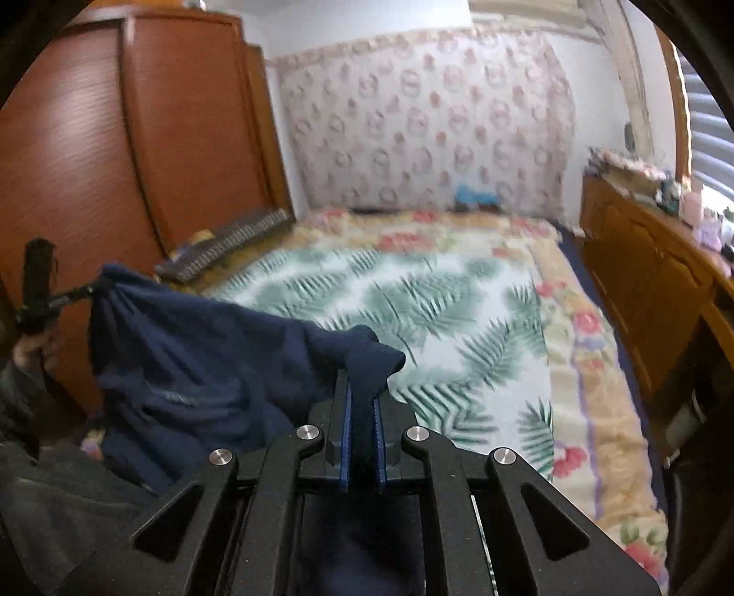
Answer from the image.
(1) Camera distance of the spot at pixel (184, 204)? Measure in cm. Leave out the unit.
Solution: 95.5
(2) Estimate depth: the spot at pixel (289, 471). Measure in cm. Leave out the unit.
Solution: 6.0
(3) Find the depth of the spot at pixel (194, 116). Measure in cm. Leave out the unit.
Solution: 87.4
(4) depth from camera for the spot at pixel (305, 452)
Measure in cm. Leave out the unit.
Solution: 7.0
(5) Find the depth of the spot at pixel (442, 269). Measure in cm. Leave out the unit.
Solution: 44.6
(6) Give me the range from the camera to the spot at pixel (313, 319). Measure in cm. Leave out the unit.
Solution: 38.9
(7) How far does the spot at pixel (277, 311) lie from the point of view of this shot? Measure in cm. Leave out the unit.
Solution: 41.8
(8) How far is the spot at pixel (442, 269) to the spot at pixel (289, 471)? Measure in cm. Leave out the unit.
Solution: 42.6
